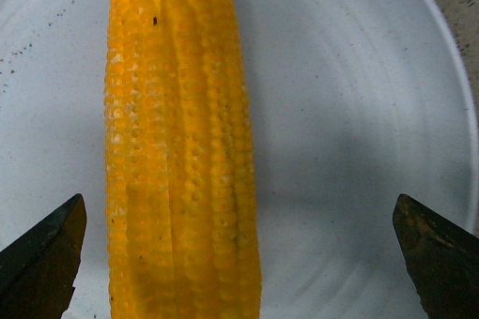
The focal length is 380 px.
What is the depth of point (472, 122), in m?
0.13
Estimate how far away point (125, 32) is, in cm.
11.4
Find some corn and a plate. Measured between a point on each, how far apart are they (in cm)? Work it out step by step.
Corn: at (185, 274), depth ≈ 10.2 cm
Plate: at (363, 111), depth ≈ 14.7 cm
Gap in the image plane ≈ 8.2 cm
Depth gap = 14.7 - 10.2 = 4.5 cm
Straight-line distance = √(gap in the image plane² + depth gap²) = √(8.2² + 4.5²) = 9.4 cm
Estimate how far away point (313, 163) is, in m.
0.15
